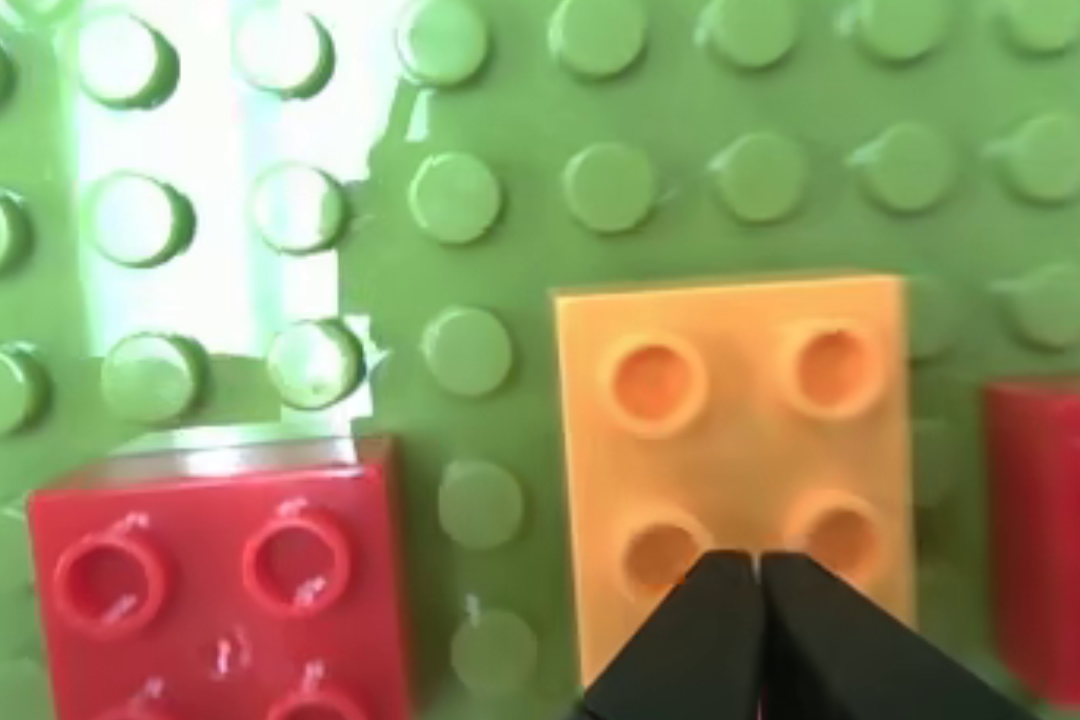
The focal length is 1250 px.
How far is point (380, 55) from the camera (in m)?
0.129
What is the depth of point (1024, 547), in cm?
13.3
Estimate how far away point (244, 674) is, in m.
0.115
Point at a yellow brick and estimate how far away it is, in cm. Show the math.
Position in the image: (737, 475)
Edge pixels: (565, 489), (912, 464)
Size in pixels = √((912 - 565)² + (489 - 464)²) = 348 px
Actual size ≈ 3.3 cm
Distance = focal length · actual size / size in pixels = 1250 · 3.3 / 348 = 11.9 cm
